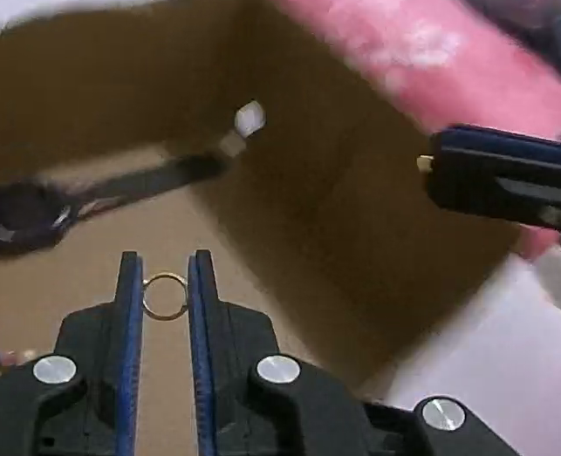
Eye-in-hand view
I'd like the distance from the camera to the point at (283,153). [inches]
Roughly 13.6 in.
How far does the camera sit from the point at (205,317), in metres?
Roughly 0.100 m.
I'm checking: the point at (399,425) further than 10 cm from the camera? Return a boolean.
False
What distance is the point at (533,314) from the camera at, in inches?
Roughly 14.3 in.
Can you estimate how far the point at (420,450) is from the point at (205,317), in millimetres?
Roughly 47 mm.
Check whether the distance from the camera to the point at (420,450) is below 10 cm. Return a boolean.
True
